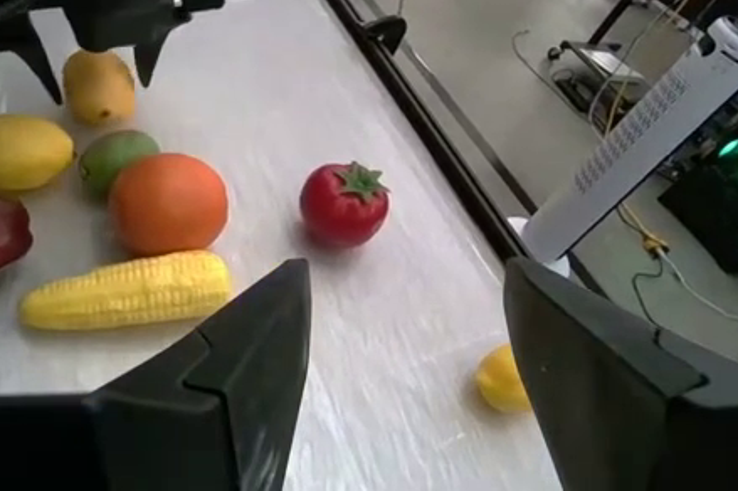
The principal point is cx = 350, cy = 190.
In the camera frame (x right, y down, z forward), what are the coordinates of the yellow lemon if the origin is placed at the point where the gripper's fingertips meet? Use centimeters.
(-23.3, -4.3, 23.8)

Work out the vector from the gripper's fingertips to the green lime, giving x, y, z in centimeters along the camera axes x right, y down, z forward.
(-17.9, -3.9, 27.0)

